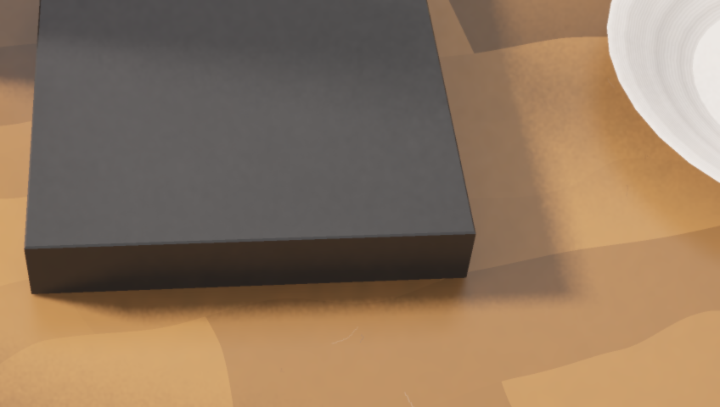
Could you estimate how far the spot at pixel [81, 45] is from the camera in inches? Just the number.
26.6

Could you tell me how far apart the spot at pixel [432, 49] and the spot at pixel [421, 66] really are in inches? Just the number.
0.6

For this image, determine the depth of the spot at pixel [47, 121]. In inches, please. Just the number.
25.2

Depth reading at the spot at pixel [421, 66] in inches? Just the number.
27.0

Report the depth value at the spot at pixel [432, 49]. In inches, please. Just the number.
27.3

